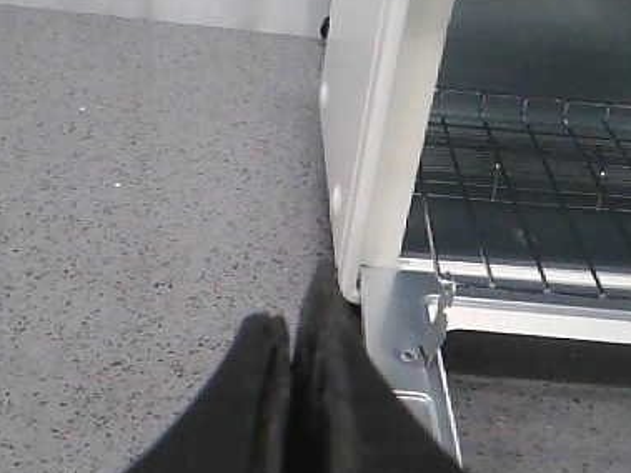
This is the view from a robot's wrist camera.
- Point <360, 378> and point <320, 147>: which of them is farther from the lens?
a. point <320, 147>
b. point <360, 378>
- a. point <320, 147>
- Which is more close to camera, point <387, 19> or point <613, 403>?
a. point <613, 403>
b. point <387, 19>
- b. point <387, 19>
- Out of point <282, 179> and point <112, 448>, which is closer in?
a. point <112, 448>
b. point <282, 179>
- a. point <112, 448>
- Please report the distance between the lens and point <152, 72>.
a. 111.5 centimetres
b. 62.7 centimetres
- b. 62.7 centimetres
